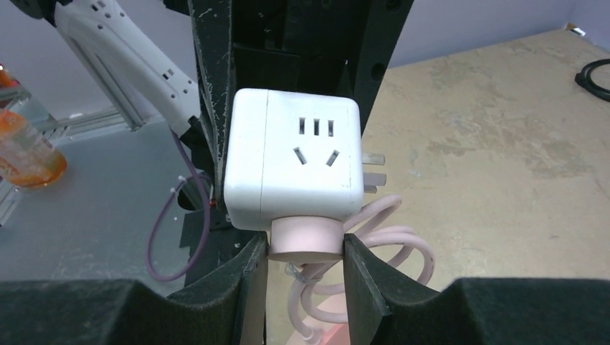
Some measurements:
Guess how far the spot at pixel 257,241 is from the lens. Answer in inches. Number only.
5.0
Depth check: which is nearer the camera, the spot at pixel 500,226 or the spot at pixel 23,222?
spot at pixel 500,226
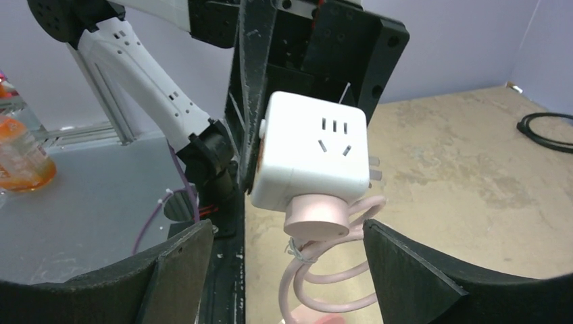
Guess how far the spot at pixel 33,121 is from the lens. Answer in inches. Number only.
36.8
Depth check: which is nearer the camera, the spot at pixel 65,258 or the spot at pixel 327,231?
spot at pixel 327,231
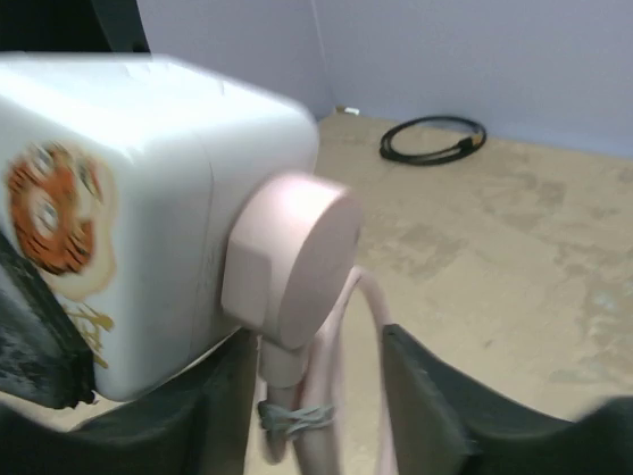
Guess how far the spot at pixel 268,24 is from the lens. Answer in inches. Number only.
30.5
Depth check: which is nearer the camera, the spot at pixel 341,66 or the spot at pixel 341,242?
spot at pixel 341,242
